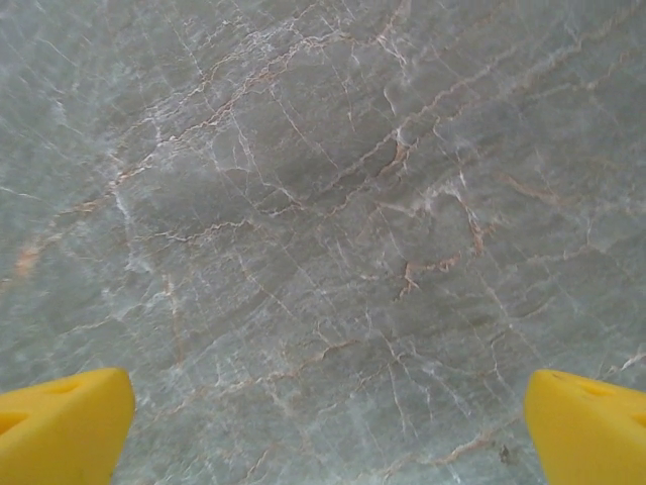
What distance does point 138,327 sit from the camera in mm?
184

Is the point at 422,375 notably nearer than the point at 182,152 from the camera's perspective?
Yes

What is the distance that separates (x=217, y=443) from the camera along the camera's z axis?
17.1cm

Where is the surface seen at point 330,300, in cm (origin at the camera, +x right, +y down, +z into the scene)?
(0.1, 2.6, 16.7)

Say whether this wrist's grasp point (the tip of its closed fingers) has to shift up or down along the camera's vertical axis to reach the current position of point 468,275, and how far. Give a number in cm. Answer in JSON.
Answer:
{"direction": "up", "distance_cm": 2.1}

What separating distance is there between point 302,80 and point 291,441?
157 millimetres

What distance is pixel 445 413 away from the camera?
0.153 m

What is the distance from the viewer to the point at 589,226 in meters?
0.149

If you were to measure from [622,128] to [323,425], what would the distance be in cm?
16.6

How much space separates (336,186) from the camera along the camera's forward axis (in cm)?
17.1

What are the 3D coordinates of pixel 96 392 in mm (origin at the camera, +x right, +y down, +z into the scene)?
(-48, 32, 81)

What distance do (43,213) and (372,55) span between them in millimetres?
182

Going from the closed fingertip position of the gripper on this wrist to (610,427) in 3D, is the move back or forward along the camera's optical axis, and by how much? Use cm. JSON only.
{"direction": "back", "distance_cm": 2.7}

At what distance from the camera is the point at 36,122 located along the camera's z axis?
208 mm

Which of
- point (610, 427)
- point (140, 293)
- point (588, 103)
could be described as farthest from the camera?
point (140, 293)

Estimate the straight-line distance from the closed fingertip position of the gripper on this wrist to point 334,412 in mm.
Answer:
77

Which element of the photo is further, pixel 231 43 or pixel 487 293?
pixel 231 43

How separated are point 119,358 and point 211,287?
0.188 feet

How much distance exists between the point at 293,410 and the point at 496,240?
108 mm

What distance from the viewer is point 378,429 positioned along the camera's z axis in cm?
15.8

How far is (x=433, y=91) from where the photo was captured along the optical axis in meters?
0.166

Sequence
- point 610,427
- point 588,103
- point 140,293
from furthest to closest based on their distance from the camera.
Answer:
1. point 140,293
2. point 588,103
3. point 610,427

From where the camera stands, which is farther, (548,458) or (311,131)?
(311,131)

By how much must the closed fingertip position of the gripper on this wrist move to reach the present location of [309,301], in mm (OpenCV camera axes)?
(-8, -9, 75)

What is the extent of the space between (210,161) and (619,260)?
0.174 metres

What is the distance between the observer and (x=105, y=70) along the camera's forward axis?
0.202 meters

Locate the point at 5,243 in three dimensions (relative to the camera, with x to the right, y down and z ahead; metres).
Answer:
(-0.169, 0.002, 0.205)
